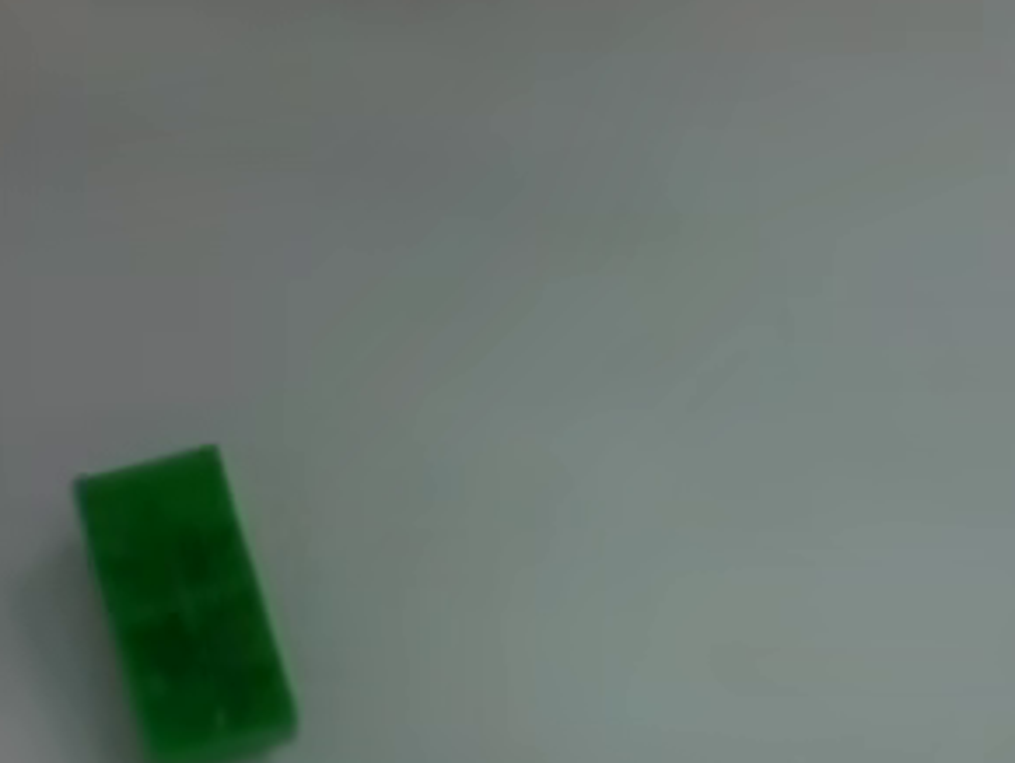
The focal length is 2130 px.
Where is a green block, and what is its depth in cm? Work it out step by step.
Position in the image: (183, 607)
Opposite edges: (108, 636), (263, 593)
Apparent size = √((263 − 108)² + (636 − 593)²) = 161 px
True size ≈ 1.7 cm
Distance from the camera = focal length × true size / apparent size = 2130 × 1.7 / 161 = 22.5 cm
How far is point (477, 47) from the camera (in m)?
0.258
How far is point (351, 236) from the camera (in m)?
0.249
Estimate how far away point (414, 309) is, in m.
0.247
